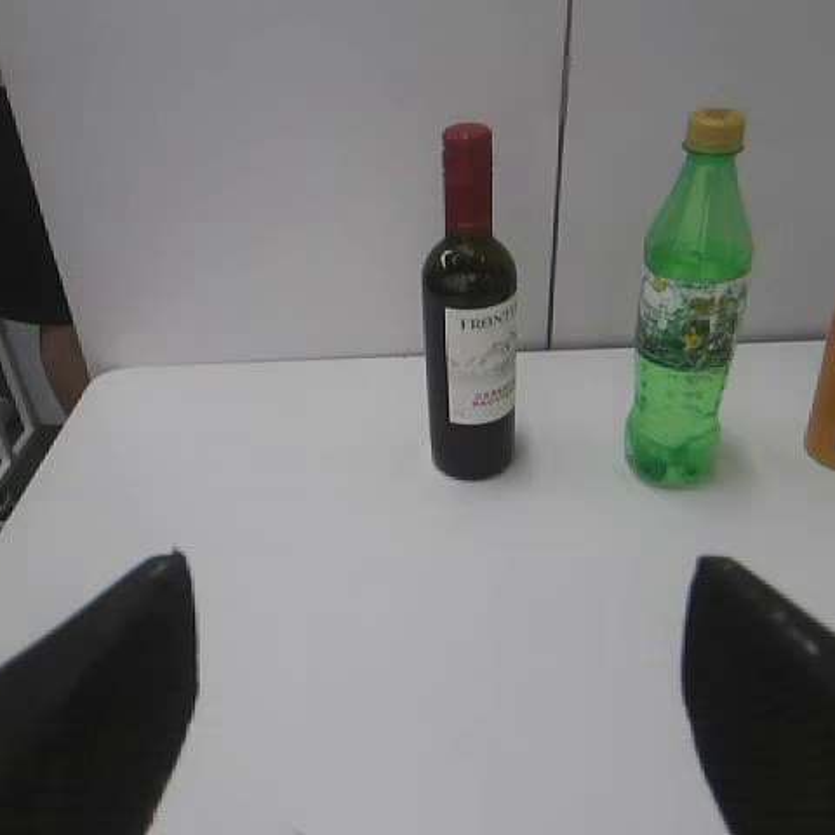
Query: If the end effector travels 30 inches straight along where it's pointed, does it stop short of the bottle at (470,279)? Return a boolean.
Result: false
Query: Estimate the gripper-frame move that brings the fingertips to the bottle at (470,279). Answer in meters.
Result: It's 0.023 meters to the right, 0.034 meters down and 0.367 meters forward.
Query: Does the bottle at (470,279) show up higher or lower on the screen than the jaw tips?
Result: The bottle at (470,279) is higher in the image.
